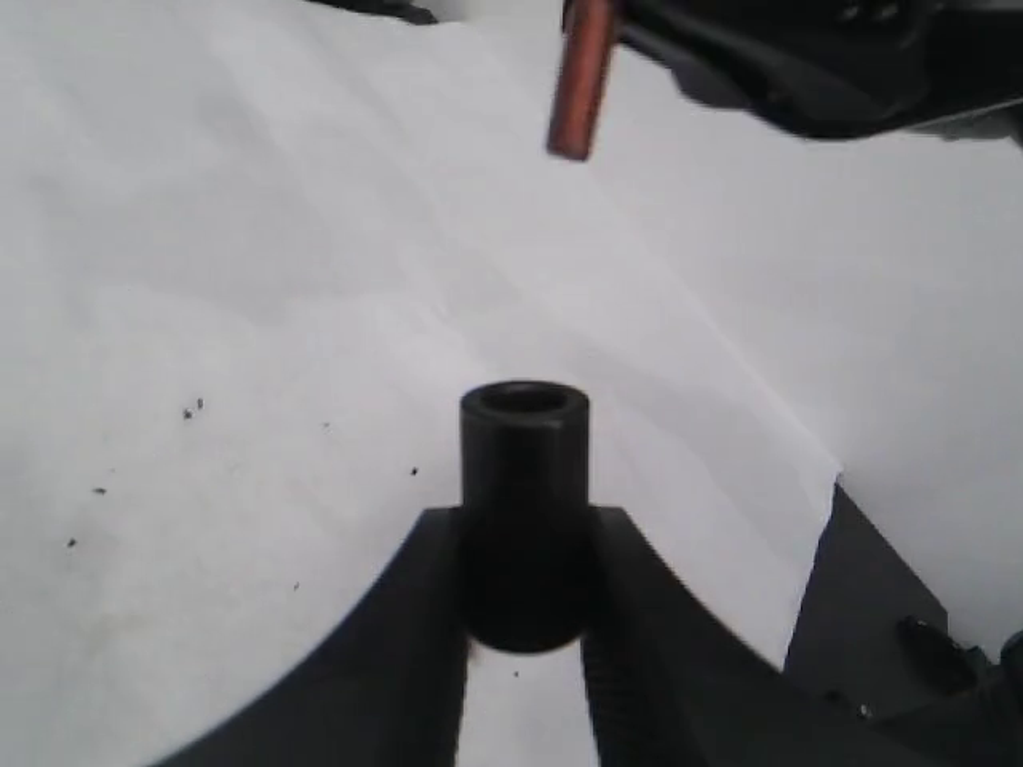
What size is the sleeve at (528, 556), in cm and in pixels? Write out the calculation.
True size ≈ 3.8 cm
Edge pixels: (528, 381), (528, 652)
Size in the image = 652 − 381 = 271 px
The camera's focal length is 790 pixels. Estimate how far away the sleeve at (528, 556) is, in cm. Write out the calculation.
Distance from the camera = focal length × true size / size in the image = 790 × 3.8 / 271 = 11.1 cm
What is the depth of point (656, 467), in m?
0.526
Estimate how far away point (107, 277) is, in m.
0.333
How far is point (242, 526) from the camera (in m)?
0.300
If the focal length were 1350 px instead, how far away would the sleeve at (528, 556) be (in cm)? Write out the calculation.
Distance from the camera = focal length × true size / size in the image = 1350 × 3.8 / 271 = 18.9 cm
